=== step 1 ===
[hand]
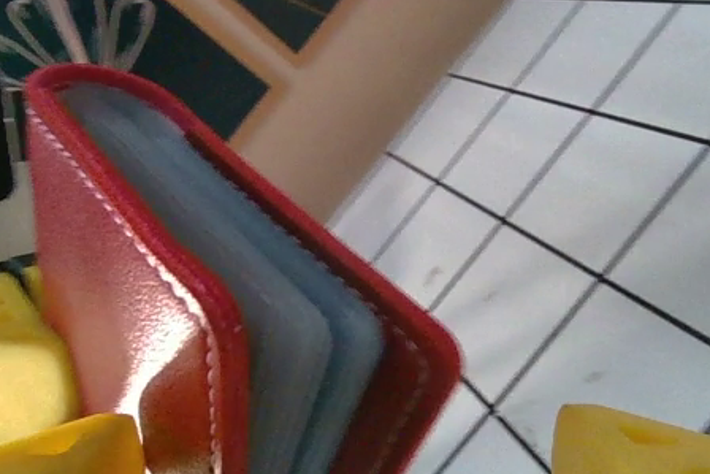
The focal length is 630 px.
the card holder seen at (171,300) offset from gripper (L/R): Left 1.9 centimeters
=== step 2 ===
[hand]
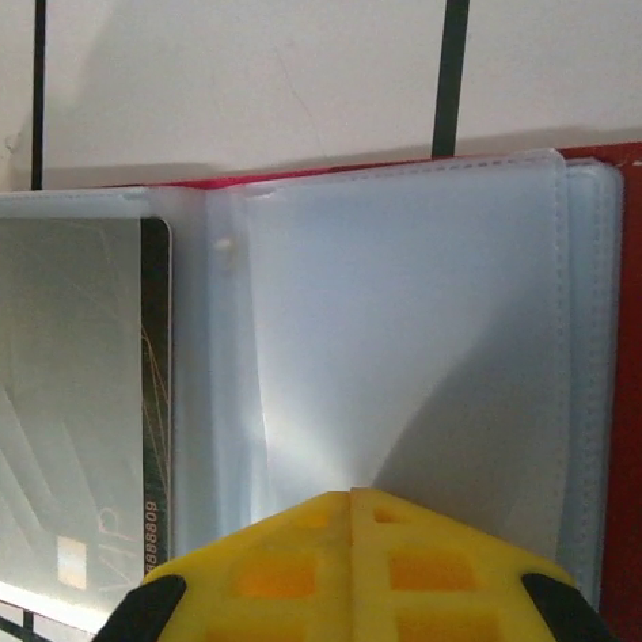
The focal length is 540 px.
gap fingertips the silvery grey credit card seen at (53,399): 7.1 centimeters
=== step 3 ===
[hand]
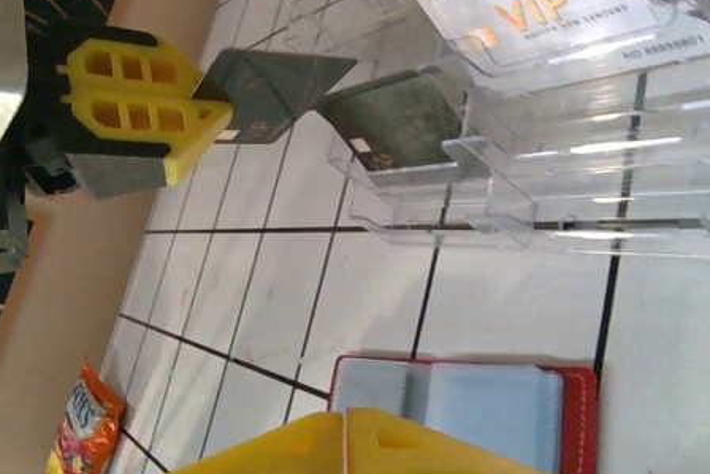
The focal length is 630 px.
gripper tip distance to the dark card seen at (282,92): 17.5 centimeters
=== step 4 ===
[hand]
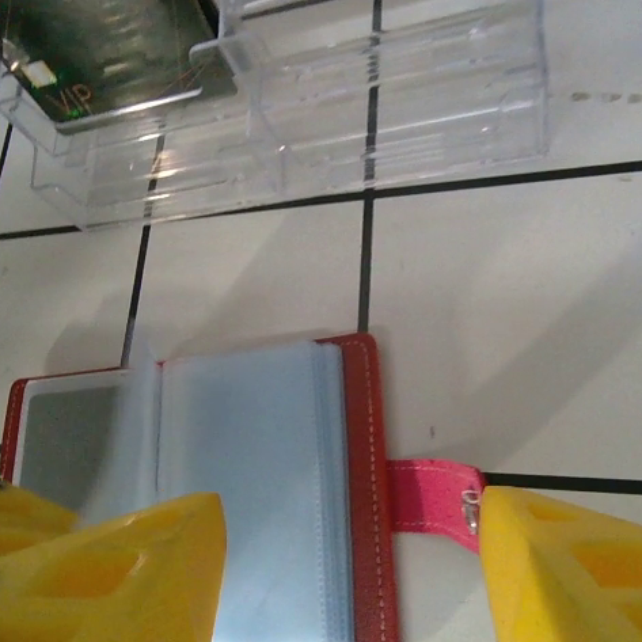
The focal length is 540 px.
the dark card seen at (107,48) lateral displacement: Left 8.6 centimeters
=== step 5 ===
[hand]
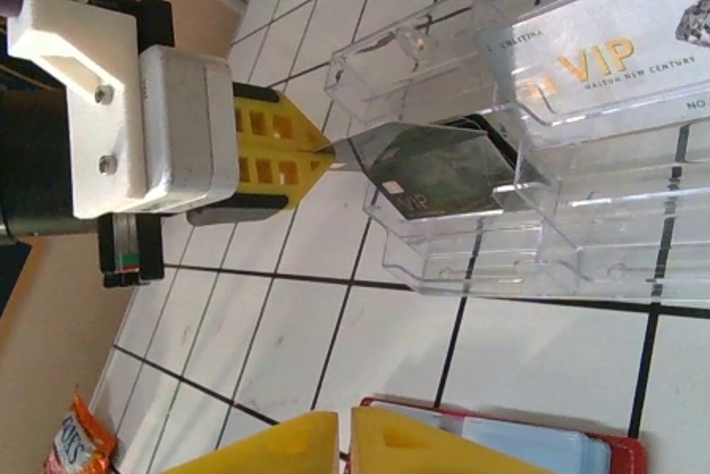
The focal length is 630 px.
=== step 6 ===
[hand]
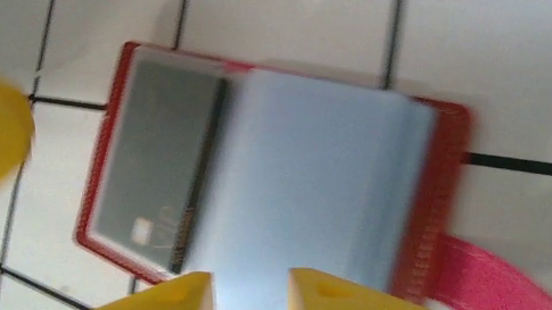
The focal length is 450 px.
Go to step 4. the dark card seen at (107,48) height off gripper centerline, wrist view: Up 7.6 centimeters
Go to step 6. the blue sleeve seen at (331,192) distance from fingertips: 7.3 centimeters
